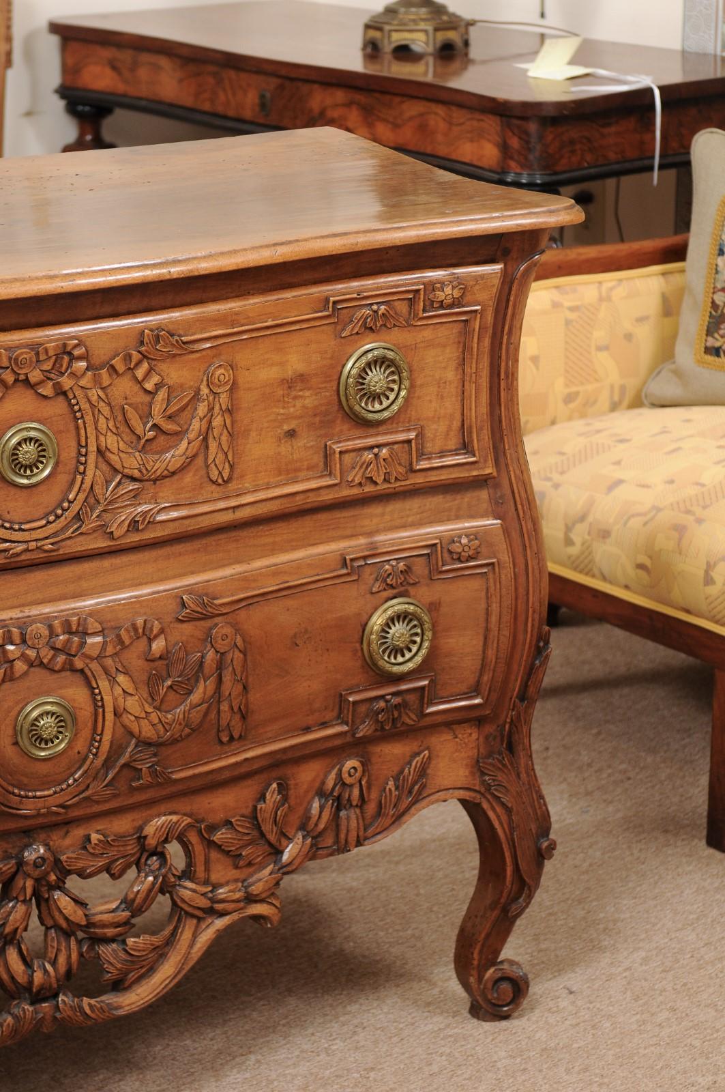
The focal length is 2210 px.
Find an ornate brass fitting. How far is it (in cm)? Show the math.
Position in the image: (374, 383)
Edge pixels: (361, 420), (388, 345)
Size in pixels = √((388 - 361)² + (420 - 345)²) = 80 px
Actual size ≈ 8.5 cm
Depth = focal length · actual size / size in pixels = 2210 · 8.5 / 80 = 234.8 cm
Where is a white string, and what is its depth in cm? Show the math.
Position in the image: (630, 87)
Edge pixels: (607, 69), (659, 176)
Size in pixels = √((659 - 607)² + (176 - 69)²) = 119 px
Actual size ≈ 18.9 cm
Depth = focal length · actual size / size in pixels = 2210 · 18.9 / 119 = 351.0 cm
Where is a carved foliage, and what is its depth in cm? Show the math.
Position in the image: (522, 783)
Edge pixels: (522, 912), (546, 628)
Size in pixels = √((546 - 522)² + (912 - 628)²) = 285 px
Actual size ≈ 33.3 cm
Depth = focal length · actual size / size in pixels = 2210 · 33.3 / 285 = 258.2 cm
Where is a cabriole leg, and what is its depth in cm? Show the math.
Position in the image: (505, 860)
Edge pixels: (485, 1018), (547, 628)
Size in pixels = √((547 - 485)² + (1018 - 628)²) = 395 px
Actual size ≈ 46.7 cm
Depth = focal length · actual size / size in pixels = 2210 · 46.7 / 395 = 261.3 cm
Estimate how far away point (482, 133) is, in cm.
346.8
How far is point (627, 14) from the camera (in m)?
4.220
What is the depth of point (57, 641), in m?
2.248
